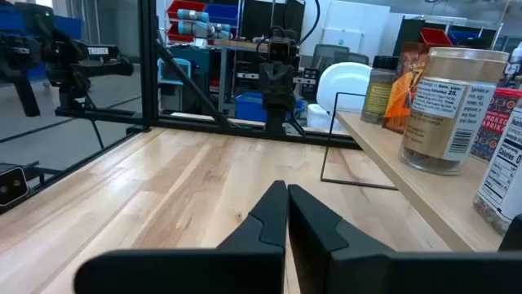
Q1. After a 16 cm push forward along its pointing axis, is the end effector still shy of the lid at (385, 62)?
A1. Yes

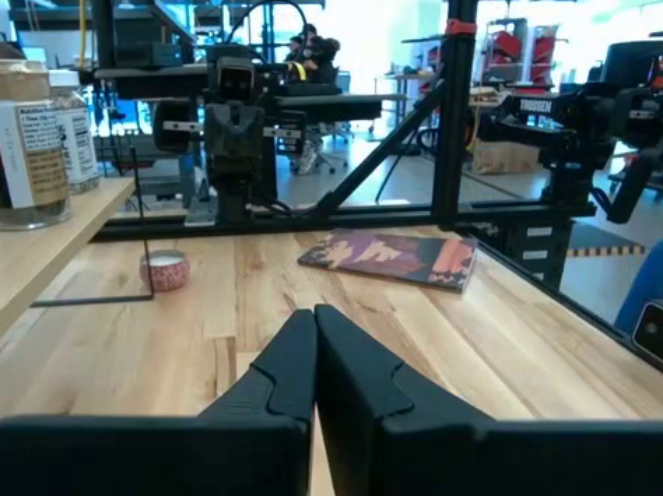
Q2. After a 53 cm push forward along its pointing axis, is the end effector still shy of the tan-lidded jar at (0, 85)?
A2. No

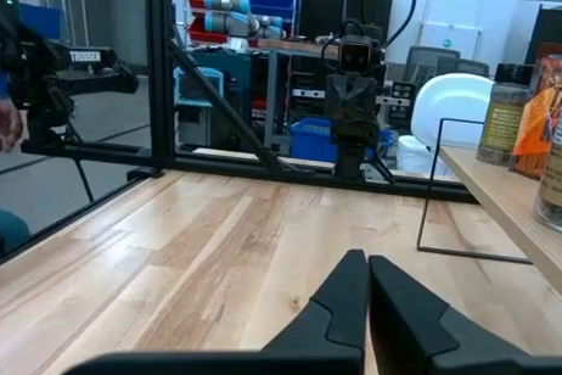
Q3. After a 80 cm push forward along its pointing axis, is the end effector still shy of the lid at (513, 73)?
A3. No

